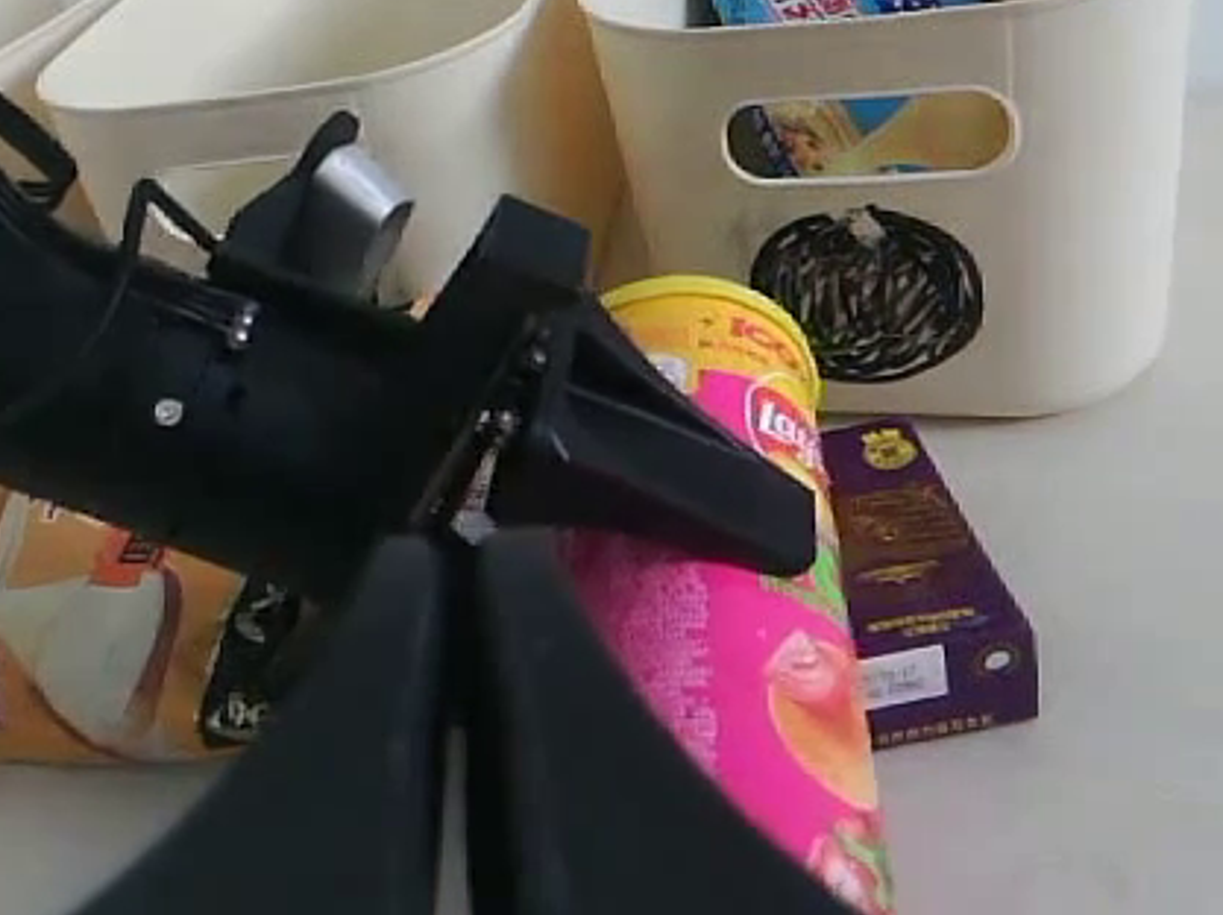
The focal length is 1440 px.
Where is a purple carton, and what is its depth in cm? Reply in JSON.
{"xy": [939, 631], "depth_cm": 34.9}
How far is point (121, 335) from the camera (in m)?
0.280
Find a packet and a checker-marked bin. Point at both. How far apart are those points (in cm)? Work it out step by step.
Packet: at (101, 646), depth: about 40.2 cm
Checker-marked bin: at (992, 288), depth: about 42.8 cm
Difference in the image plane: about 27.5 cm
Depth difference = 42.8 - 40.2 = 2.6 cm
Straight-line distance = sqrt(difference in the image plane^2 + depth difference^2) = sqrt(27.5^2 + 2.6^2) = 27.6 cm
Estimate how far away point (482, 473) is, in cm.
27.2
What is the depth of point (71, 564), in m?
0.429
